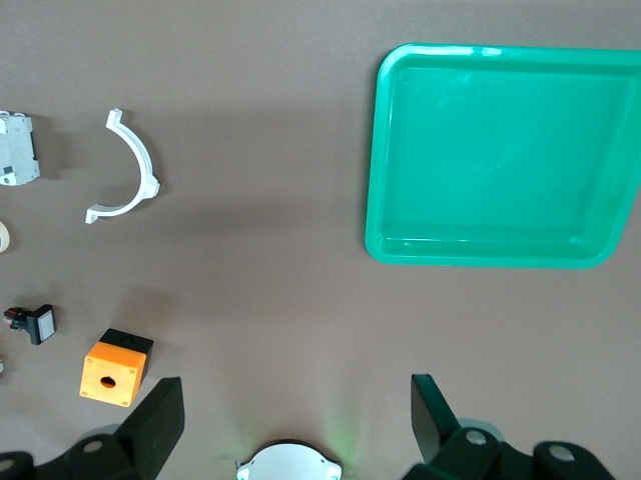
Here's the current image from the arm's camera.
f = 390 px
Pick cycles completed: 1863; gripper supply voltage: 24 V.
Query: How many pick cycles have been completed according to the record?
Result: A total of 1863 pick cycles have been completed.
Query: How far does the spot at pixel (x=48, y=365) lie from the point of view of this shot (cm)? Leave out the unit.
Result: 61.7
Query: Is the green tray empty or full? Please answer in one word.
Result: Empty
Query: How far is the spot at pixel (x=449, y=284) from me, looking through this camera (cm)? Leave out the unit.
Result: 55.6
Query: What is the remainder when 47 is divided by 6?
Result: The remainder when 47 is divided by 6 is 5.
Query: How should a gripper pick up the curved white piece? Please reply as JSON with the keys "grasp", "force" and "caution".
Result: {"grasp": "close the fingers across the middle of the arc", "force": "gentle", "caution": "avoid bending the thin curved section"}
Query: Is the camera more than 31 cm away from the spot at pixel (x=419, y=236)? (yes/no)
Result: yes
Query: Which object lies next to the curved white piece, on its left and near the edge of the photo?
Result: A light grey, block-shaped plastic component lies to the left of the curved white piece.
